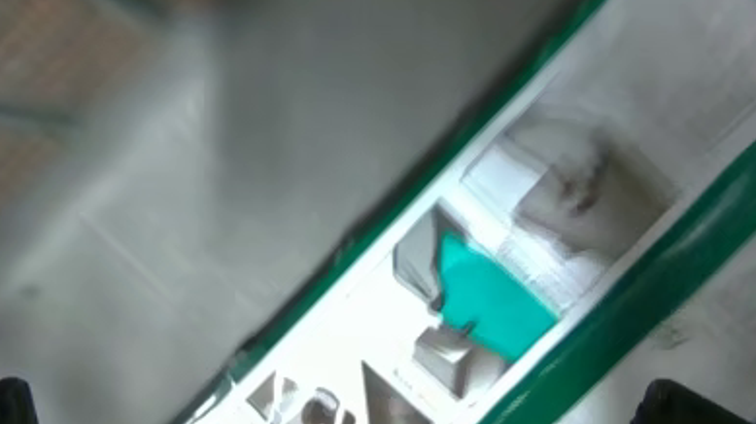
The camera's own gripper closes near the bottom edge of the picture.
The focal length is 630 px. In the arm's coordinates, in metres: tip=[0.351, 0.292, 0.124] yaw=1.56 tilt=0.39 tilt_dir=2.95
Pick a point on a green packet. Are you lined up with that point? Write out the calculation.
Green packet: pixel (681, 209)
Where the gripper would land: (306, 275)
Gap right in the image ≈ 0.112 m
Gap up in the image ≈ 0.022 m
Image right, in the arm's axes = (cos(yaw), sin(yaw)) = (cos(1.56), sin(1.56)) = (0.011, 1.000)
Image up, in the arm's axes = (-sin(yaw), cos(yaw)) = (-1.000, 0.011)
Move = gap right * image right + gap up * image up = 0.112 * (0.011, 1.000) + 0.022 * (-1.000, 0.011) = (-0.021, 0.112) m
Goal = tip + move = (0.351, 0.292) + (-0.021, 0.112) = (0.330, 0.404) m
Length of the move = sqrt((-0.021)^2 + 0.112^2) = 0.114 m
Lined up (within 0.02 m)? 0.114 >= 0.02, so no
